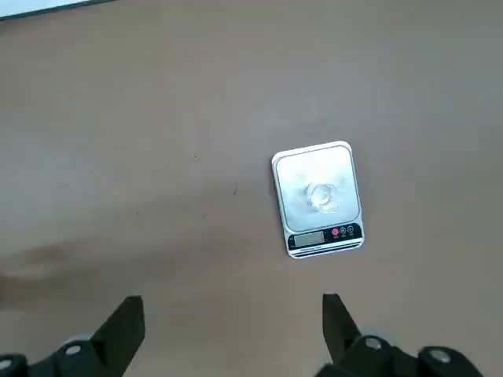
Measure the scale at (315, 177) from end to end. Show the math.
Physical size ≈ 20.6 cm
Opposite edges: (309, 147), (328, 253)
Size in the image = √((328 − 309)² + (253 − 147)²) = 108 px
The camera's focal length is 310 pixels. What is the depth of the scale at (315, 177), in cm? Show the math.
Distance from the camera = focal length × physical size / size in the image = 310 × 20.6 / 108 = 59.1 cm
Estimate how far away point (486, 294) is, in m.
0.602
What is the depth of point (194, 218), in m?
0.585
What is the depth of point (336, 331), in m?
0.113
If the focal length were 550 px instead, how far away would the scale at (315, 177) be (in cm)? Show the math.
Distance from the camera = focal length × physical size / size in the image = 550 × 20.6 / 108 = 104.9 cm
